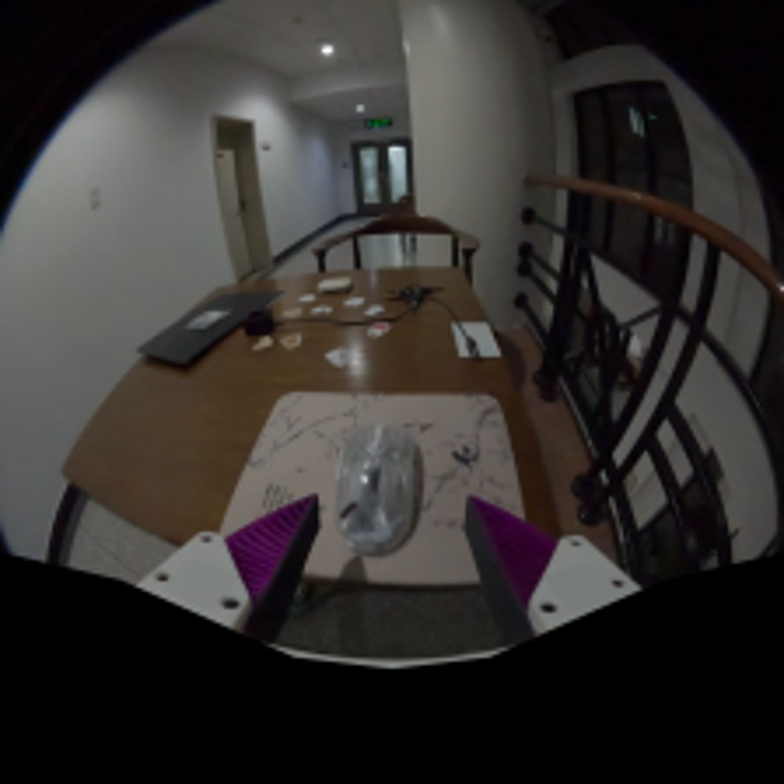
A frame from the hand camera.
Estimate how far from the lens the dark laptop is. (in inches) Answer in a sentence.
=> I'd estimate 19.8 inches.
To grasp the grey mouse, what opening width is needed (inches)? Tell me briefly.
=> About 2.6 inches.
Say the depth of the grey mouse. (in inches) Tell me briefly.
=> 9.4 inches from the camera.
